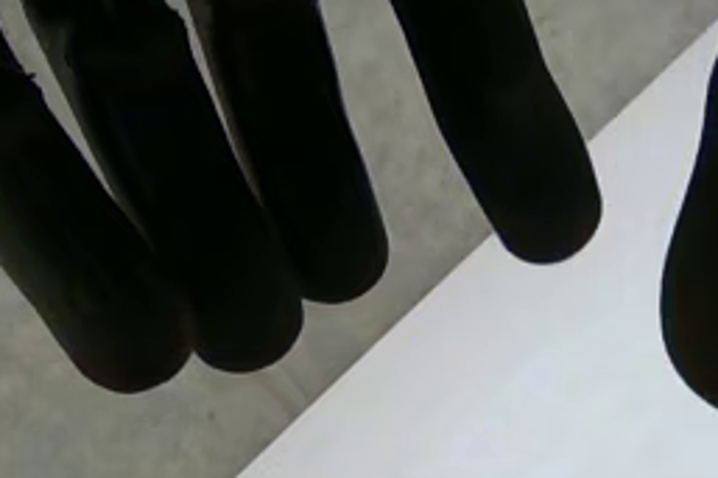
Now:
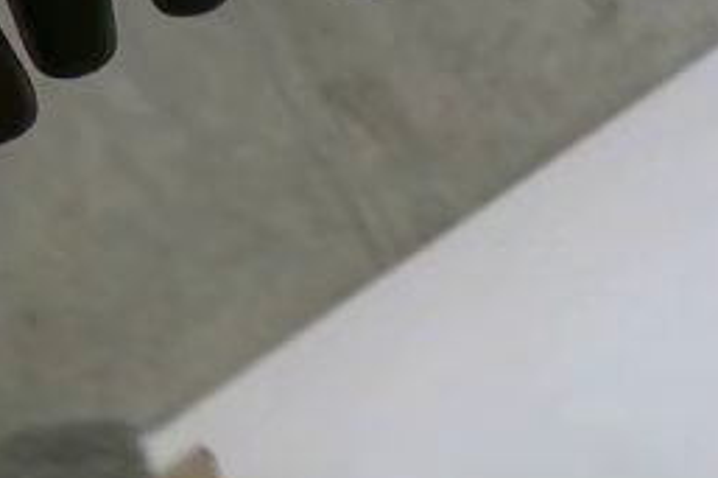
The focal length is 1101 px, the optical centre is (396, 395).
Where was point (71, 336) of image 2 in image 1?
out of view
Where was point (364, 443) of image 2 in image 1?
out of view
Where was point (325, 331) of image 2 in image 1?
out of view
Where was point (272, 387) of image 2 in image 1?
out of view
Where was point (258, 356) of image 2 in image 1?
out of view
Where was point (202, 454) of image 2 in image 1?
out of view
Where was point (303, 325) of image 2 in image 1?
out of view
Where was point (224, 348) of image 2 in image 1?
out of view
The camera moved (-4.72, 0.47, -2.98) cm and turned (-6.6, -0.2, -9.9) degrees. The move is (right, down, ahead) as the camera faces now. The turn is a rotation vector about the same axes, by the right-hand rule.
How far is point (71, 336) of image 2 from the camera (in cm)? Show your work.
Same point in image 1: out of view, so can't triangulate
Depth ≈ 64.4 cm
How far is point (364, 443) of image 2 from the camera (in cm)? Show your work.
Same point in image 1: out of view, so can't triangulate
Depth ≈ 56.1 cm
